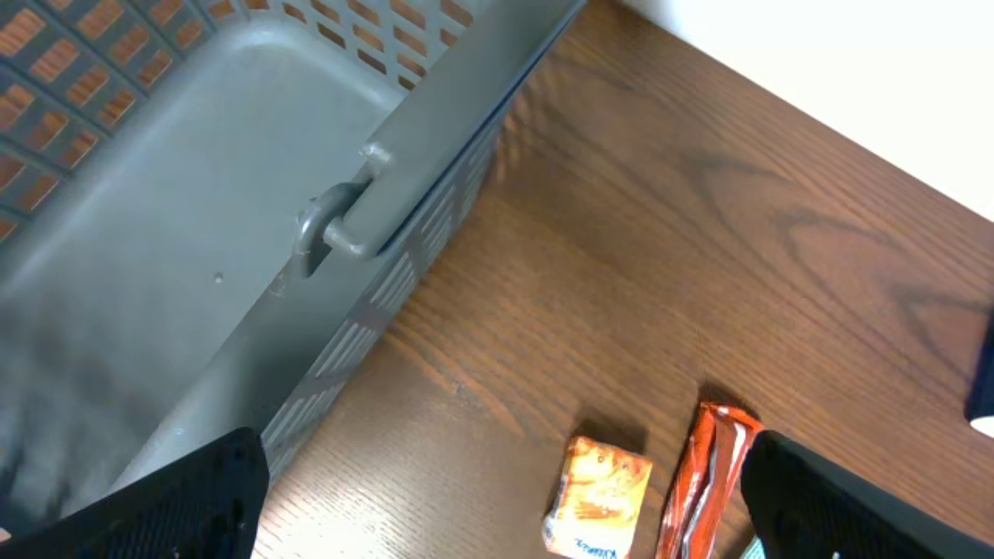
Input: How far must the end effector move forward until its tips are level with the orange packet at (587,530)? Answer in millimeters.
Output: About 147 millimeters.
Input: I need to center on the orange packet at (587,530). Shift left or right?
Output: Right.
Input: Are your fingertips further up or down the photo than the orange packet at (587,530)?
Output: Up.
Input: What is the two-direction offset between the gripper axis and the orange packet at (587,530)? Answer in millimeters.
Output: 56 millimeters to the right, then 212 millimeters down.
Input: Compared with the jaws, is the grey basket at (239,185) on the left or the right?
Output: Left.
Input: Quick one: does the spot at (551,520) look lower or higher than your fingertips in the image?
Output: Lower.
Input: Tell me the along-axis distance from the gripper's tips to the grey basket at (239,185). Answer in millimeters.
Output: About 257 millimeters.
